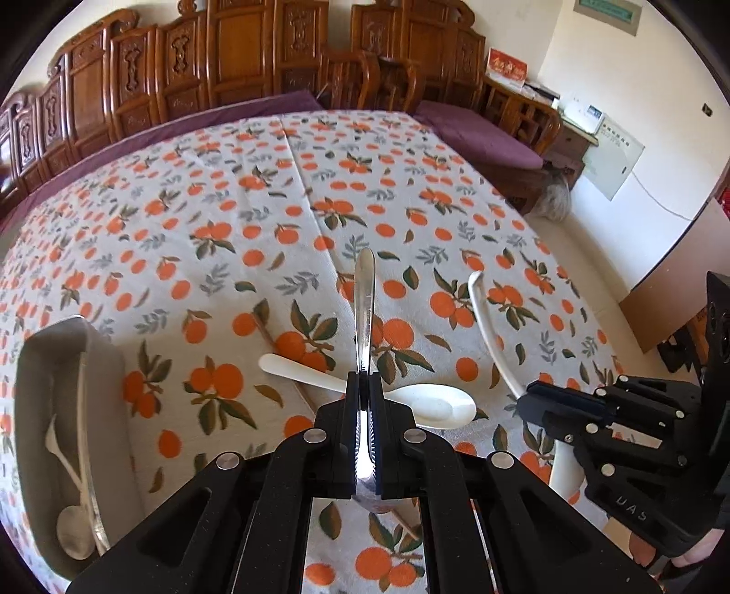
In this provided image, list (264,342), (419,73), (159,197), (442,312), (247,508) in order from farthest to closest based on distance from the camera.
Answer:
1. (419,73)
2. (159,197)
3. (442,312)
4. (264,342)
5. (247,508)

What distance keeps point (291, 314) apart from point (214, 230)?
140 millimetres

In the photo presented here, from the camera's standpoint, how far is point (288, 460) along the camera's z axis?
69mm

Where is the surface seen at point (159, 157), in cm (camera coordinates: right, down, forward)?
(-37.0, -27.6, 34.7)

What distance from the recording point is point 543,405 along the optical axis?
0.126m

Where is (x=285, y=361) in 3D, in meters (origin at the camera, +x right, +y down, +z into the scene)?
(-0.056, 0.036, 0.192)

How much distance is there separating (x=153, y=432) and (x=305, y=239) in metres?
0.223

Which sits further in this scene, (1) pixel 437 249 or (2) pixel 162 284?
(1) pixel 437 249

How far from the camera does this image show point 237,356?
19.6cm

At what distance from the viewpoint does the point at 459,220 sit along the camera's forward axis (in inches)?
12.72

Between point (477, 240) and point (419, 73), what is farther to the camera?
point (419, 73)

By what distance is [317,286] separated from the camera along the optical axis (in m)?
0.240

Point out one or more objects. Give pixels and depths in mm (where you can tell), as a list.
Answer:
- orange-print tablecloth (205, 193): 296 mm
- metal spoon (365, 293)
- grey tray (33, 379)
- small white spoon (424, 402): 191 mm

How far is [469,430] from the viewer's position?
18.9cm

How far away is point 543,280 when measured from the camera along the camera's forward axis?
0.958 feet

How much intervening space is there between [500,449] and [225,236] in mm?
322

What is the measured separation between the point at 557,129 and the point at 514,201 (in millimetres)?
387

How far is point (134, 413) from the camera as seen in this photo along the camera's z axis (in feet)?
0.504
